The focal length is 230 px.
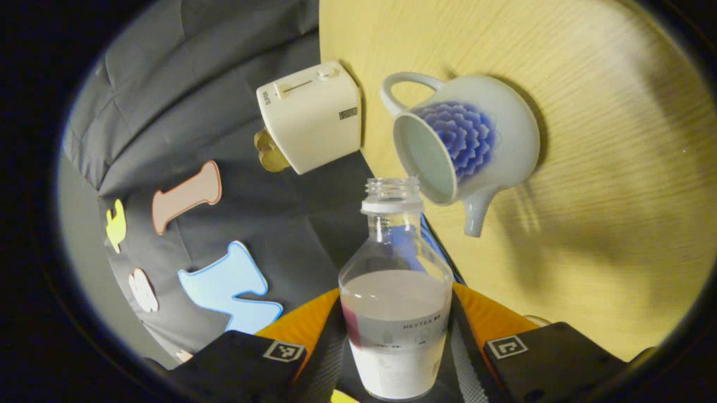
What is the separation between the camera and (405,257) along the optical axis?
0.345 ft

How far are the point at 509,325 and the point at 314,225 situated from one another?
48.9 cm

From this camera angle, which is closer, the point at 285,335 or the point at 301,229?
the point at 285,335

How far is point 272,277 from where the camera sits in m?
0.49

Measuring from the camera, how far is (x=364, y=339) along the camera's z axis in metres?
0.10

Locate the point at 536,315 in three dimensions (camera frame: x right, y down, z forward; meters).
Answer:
(0.186, 0.149, 0.158)

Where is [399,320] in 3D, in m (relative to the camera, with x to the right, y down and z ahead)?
(0.017, 0.064, 0.091)

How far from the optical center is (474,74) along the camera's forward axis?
0.11 metres

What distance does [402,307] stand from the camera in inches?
3.67

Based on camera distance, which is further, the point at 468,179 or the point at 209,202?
the point at 209,202

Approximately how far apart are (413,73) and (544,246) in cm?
17.0

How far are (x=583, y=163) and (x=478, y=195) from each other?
0.06 m

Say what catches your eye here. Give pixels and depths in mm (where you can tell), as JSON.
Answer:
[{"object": "blue flower", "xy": [478, 136], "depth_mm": 80}, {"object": "clear water bottle", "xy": [395, 284]}]

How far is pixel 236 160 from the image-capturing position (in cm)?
56.4

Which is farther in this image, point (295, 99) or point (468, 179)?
point (295, 99)

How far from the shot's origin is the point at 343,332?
112 mm

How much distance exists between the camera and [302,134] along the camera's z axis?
0.36m

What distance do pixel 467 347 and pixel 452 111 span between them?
0.12 meters
